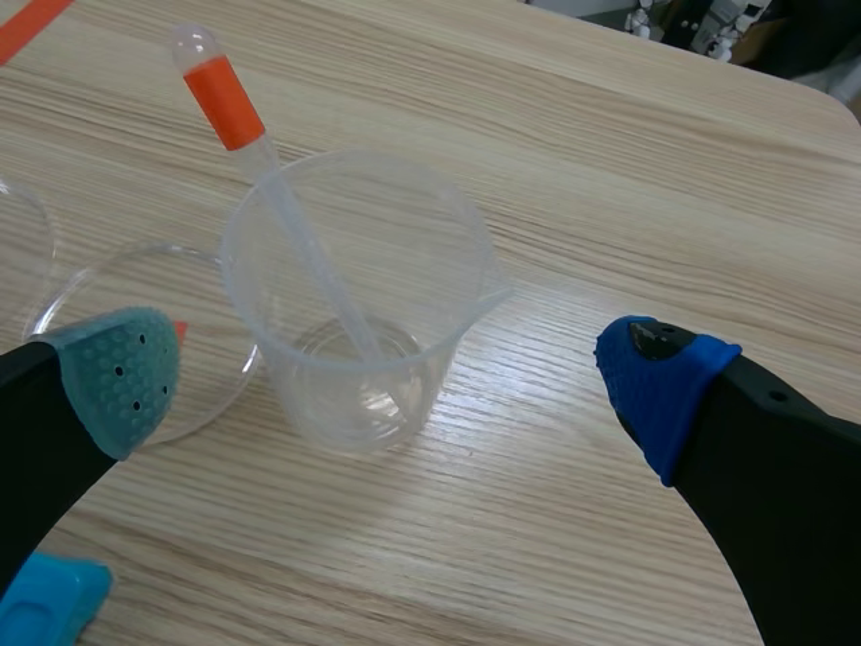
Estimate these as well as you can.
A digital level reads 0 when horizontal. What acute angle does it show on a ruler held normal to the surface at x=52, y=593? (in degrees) 86
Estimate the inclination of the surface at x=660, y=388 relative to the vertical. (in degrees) 2
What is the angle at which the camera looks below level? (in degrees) 60
